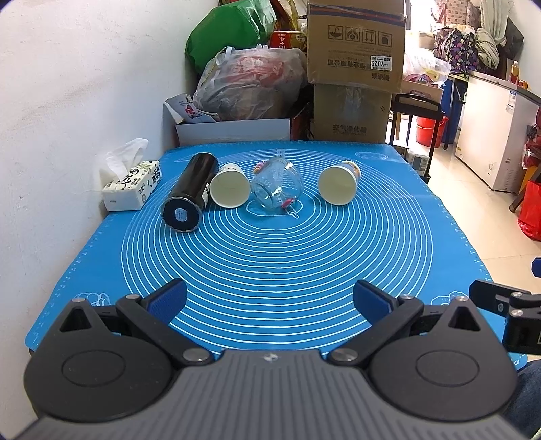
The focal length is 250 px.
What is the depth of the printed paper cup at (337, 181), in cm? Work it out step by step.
True size ≈ 6.8 cm
Endpoints: (318, 177), (357, 186)
Size in pixels = √((357 − 318)² + (186 − 177)²) = 40 px
Depth = focal length × true size ÷ size in pixels = 250 × 6.8 ÷ 40 = 42.5 cm
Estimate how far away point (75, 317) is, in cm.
7.0
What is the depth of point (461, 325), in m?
0.070
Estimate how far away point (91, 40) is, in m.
0.314
